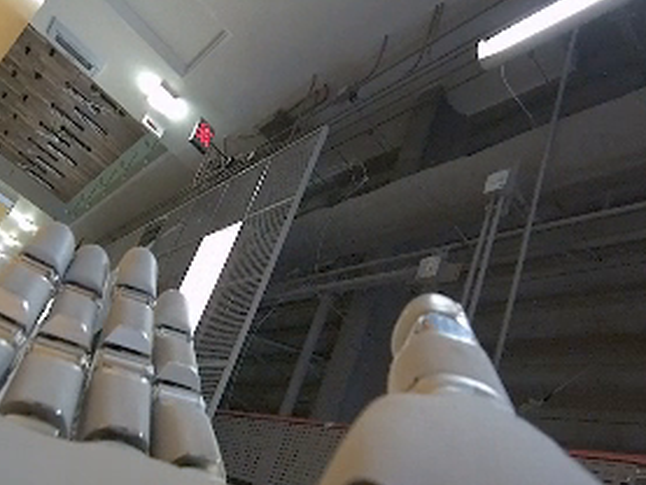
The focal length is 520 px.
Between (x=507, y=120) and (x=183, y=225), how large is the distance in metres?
2.423

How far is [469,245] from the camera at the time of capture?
2939 millimetres

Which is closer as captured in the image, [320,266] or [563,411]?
[563,411]

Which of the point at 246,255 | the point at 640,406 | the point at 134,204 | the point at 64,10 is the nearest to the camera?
the point at 640,406

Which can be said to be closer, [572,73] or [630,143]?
[630,143]

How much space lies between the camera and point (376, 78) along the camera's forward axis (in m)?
4.370

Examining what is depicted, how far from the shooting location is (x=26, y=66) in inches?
187.51

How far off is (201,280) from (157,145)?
201.5 cm

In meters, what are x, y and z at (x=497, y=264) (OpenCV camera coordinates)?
(0.796, 0.122, 2.755)

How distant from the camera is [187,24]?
14.322 feet

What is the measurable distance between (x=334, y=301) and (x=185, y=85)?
2.406m

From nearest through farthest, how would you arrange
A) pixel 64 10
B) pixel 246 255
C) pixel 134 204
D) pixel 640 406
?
pixel 640 406
pixel 246 255
pixel 64 10
pixel 134 204

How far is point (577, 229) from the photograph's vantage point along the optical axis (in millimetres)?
2894

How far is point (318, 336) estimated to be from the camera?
3471 millimetres

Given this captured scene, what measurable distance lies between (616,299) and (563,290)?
23.5 centimetres

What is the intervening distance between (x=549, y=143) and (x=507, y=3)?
1.565m

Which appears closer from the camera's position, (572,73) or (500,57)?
(500,57)

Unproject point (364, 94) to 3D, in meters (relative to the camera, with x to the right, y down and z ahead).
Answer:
(0.264, -1.044, 4.441)

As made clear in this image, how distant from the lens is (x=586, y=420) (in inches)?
106.02

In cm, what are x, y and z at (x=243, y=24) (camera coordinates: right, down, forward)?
(-67.6, -156.9, 431.0)

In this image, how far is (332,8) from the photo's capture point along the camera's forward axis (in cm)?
415.3

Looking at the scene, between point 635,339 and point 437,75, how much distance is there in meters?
2.106

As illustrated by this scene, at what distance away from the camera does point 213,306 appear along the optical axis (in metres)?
3.255
